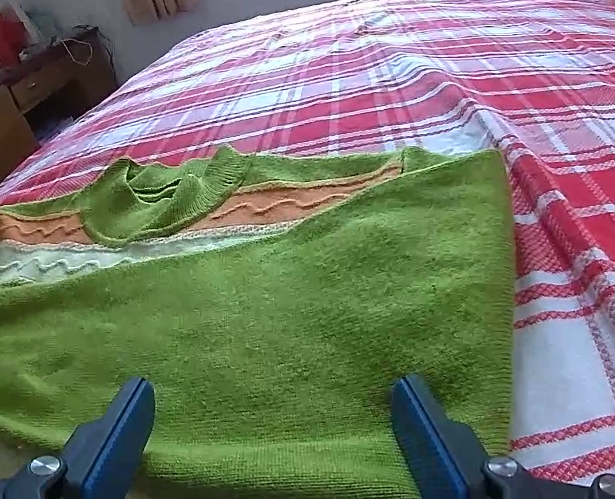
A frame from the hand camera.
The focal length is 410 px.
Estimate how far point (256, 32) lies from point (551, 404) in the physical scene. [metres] 0.922 metres
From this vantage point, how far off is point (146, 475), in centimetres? 10.7 centimetres
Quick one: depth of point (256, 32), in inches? 32.8 inches
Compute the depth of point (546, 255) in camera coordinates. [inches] 6.2 inches
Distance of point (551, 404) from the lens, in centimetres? 10.9 centimetres
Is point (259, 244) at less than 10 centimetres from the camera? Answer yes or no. no
